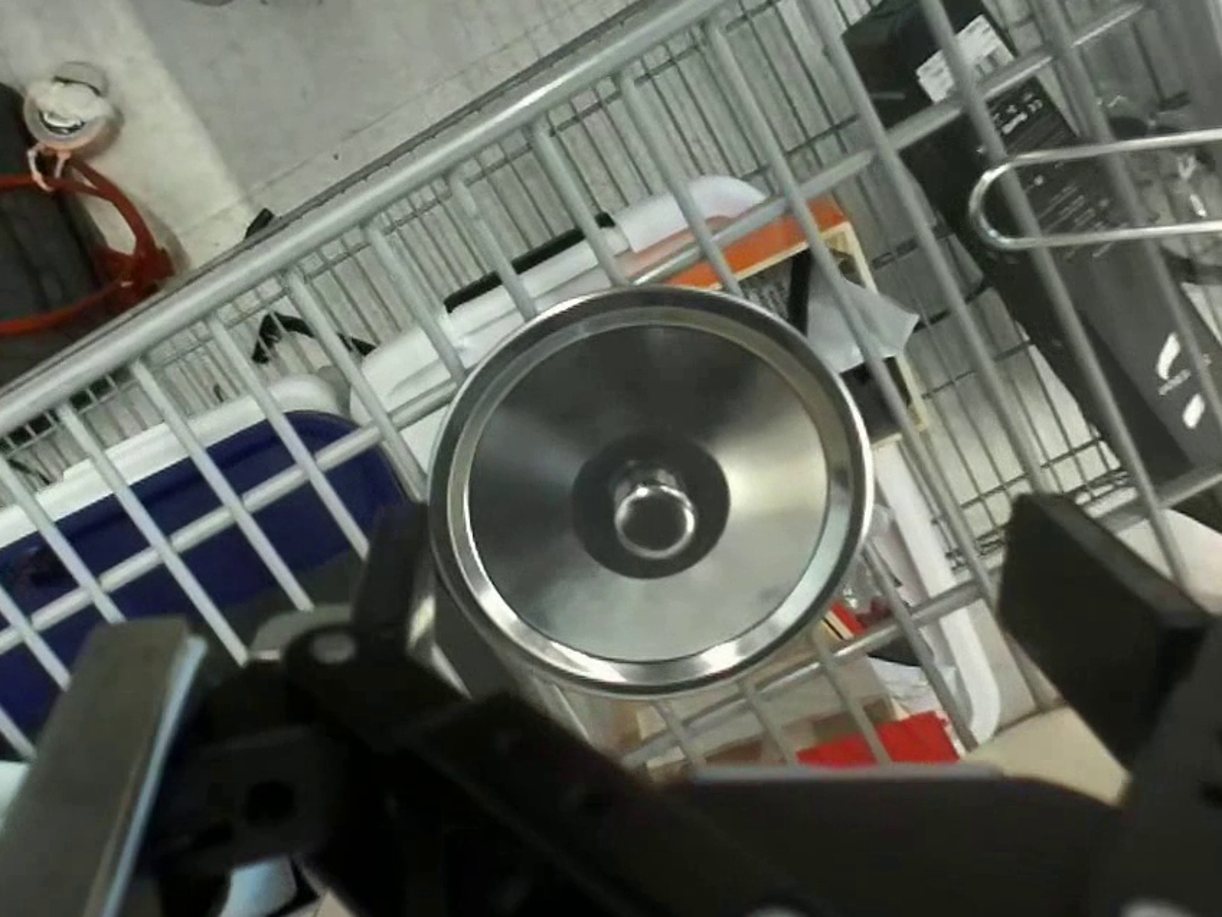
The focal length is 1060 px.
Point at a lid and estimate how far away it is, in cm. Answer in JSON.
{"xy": [652, 477], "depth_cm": 25.0}
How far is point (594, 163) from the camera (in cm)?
88.8
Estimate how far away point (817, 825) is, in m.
0.091
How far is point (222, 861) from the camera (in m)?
0.111
